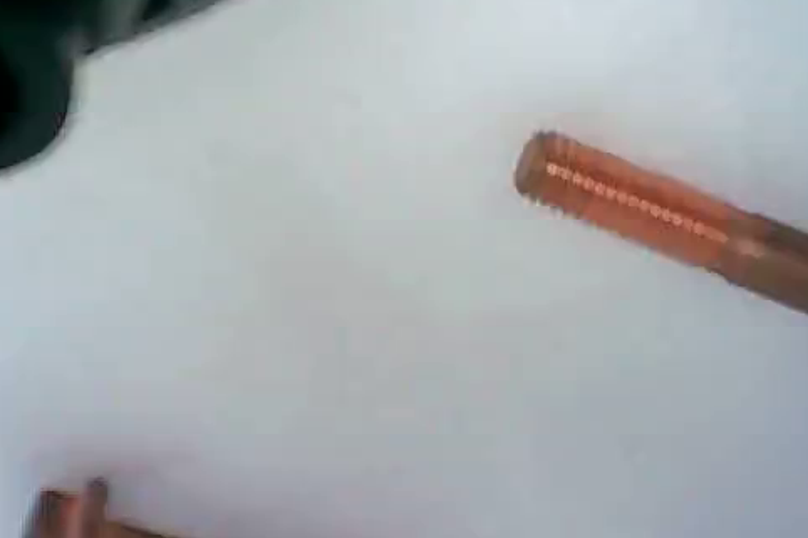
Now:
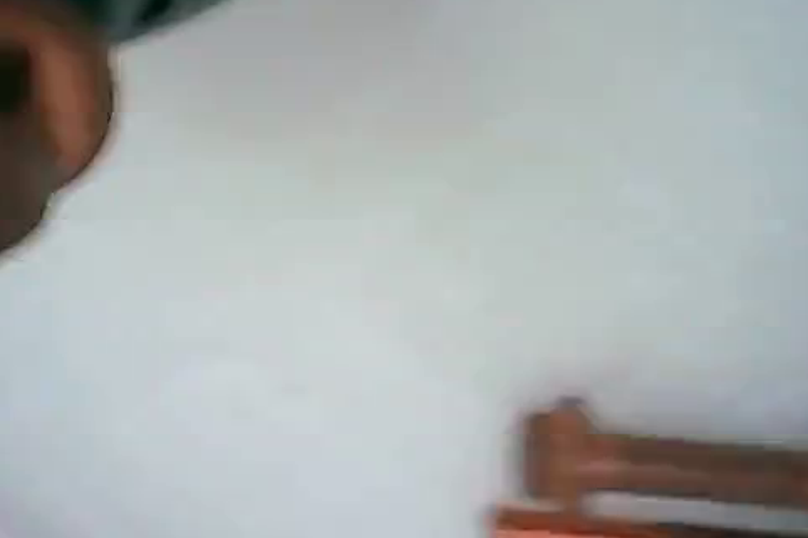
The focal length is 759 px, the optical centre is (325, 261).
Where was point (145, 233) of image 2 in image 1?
out of view
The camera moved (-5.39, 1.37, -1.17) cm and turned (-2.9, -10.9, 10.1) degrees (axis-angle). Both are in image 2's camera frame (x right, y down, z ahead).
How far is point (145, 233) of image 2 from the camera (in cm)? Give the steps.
Match in image 1: out of view, so can't triangulate
Depth by eye ≈ 14.2 cm
